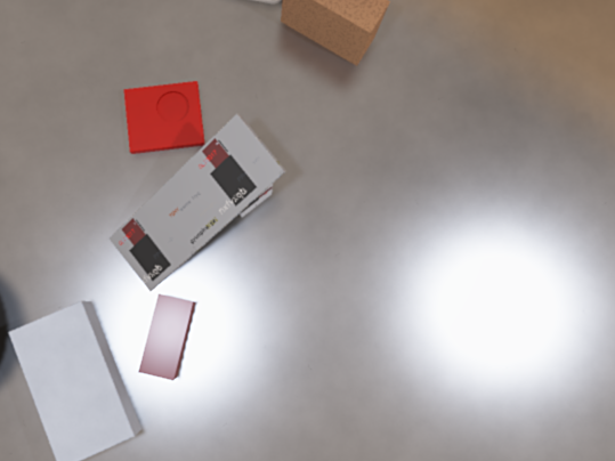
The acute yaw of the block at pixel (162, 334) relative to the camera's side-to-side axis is 77°.
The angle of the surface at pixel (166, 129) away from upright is 90°.
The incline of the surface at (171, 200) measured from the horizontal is 29°.
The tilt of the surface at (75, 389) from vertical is 90°.
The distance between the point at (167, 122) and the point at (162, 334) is 0.21 meters.
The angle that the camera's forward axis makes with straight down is 8°.
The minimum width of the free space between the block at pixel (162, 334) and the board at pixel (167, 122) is 0.14 meters.
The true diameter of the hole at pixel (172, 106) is 0.03 meters.
